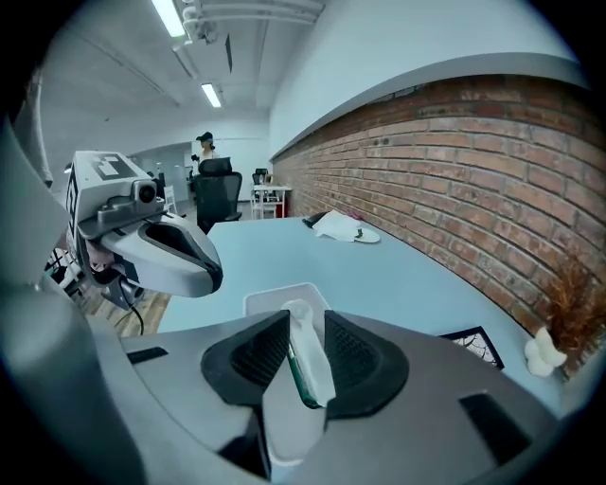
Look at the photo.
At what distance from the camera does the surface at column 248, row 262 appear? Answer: 376 millimetres
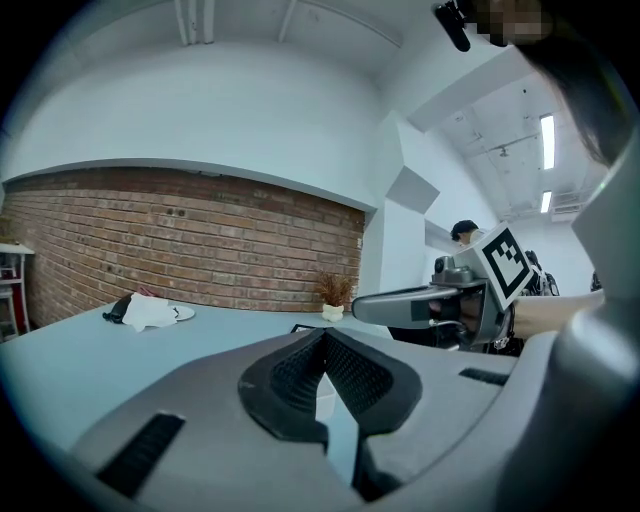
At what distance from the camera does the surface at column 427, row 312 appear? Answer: 115 millimetres
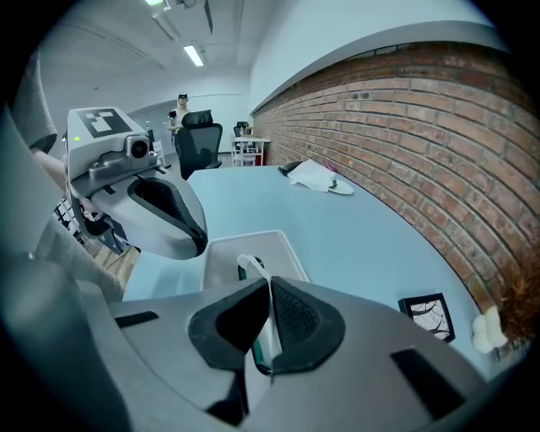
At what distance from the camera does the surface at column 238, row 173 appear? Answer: 570 millimetres
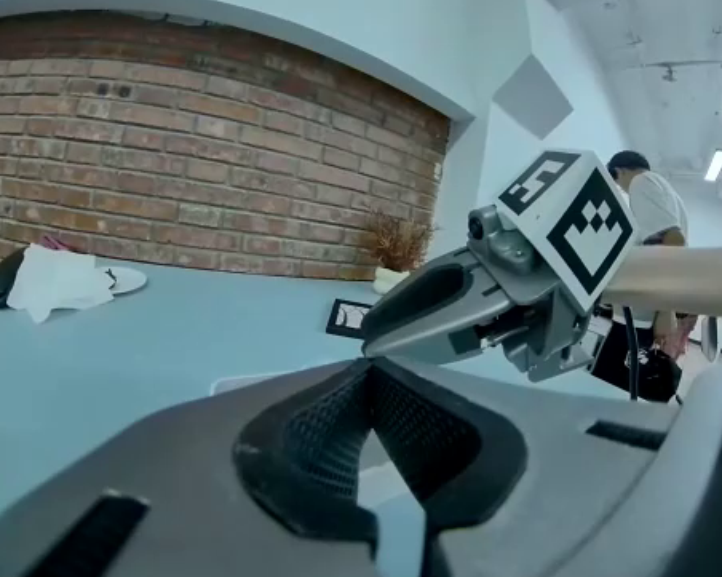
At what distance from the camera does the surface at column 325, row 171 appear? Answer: 665 millimetres
